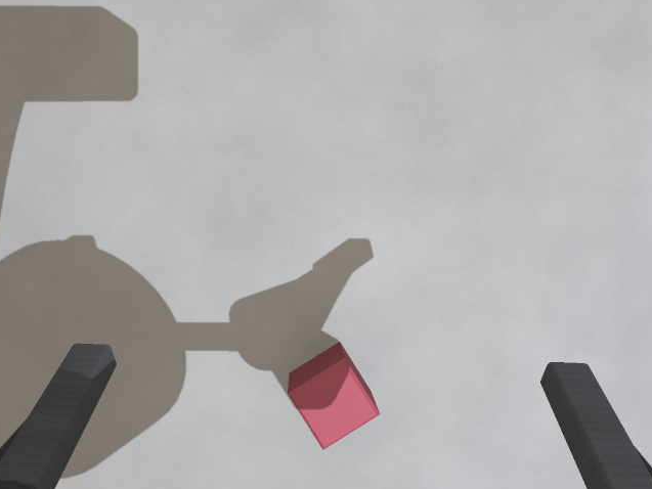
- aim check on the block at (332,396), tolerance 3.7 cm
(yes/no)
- no
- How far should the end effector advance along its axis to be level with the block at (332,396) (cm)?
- 3.3 cm
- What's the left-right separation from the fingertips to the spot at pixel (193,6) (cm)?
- 5.7 cm left
